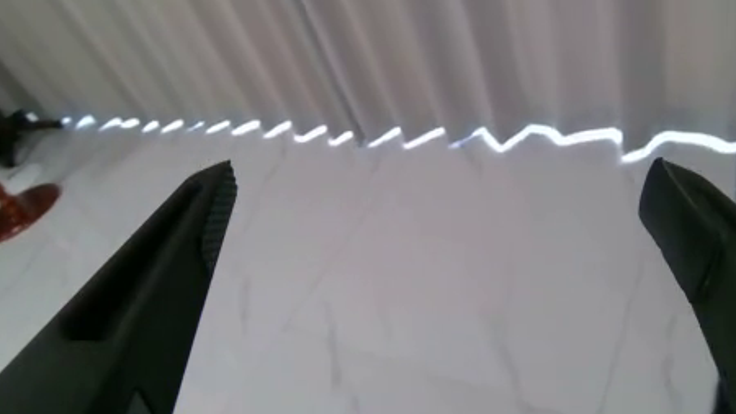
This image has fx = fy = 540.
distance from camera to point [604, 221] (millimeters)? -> 1300 mm.
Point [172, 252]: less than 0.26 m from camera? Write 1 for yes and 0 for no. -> 1
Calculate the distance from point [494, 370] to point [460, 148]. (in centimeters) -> 79 cm.
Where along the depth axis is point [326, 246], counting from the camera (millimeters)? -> 1591 mm.
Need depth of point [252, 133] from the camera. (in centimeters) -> 226 cm.
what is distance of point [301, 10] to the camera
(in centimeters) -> 162 cm.
